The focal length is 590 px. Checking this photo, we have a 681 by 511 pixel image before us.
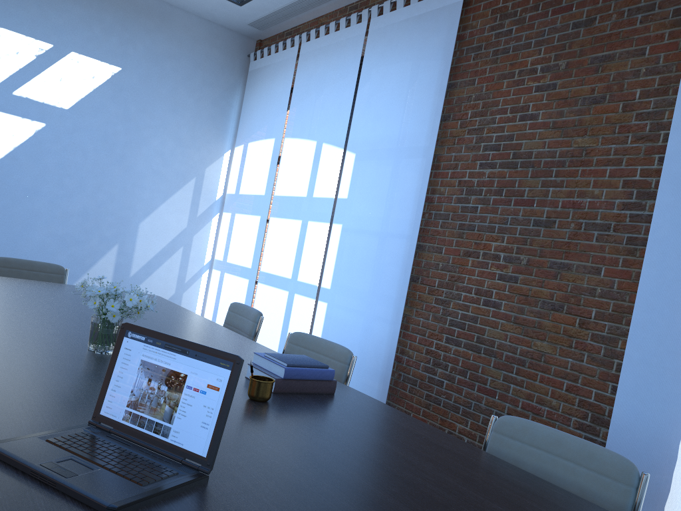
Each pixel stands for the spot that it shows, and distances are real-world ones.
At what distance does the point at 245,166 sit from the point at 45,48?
2.49 metres

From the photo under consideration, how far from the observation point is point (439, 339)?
4480 mm

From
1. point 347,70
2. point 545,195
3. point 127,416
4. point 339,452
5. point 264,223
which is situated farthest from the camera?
point 264,223

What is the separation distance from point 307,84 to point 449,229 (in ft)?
9.24

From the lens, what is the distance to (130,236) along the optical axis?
7.18 meters

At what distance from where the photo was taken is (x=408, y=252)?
15.7ft

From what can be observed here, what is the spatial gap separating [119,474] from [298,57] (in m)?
6.41

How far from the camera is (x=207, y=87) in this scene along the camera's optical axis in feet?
24.6

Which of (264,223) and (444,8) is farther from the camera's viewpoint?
(264,223)

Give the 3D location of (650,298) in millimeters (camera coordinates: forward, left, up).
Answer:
(3187, -1674, -105)

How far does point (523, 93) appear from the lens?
415 centimetres

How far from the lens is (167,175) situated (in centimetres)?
735

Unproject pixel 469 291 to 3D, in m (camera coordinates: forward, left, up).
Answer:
(4.30, -0.94, -0.09)

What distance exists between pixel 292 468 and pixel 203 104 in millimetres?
6778

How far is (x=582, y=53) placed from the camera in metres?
3.81

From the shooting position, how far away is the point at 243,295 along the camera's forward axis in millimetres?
6955

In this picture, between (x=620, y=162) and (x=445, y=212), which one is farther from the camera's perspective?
(x=445, y=212)

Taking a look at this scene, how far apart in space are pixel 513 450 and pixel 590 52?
112 inches

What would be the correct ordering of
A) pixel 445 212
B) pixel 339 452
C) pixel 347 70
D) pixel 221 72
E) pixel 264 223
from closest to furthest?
pixel 339 452, pixel 445 212, pixel 347 70, pixel 264 223, pixel 221 72

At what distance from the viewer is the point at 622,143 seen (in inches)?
138

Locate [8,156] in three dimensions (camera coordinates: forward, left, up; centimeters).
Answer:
(634, 357, 132)

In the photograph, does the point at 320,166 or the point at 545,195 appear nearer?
the point at 545,195

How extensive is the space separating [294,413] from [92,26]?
627 centimetres
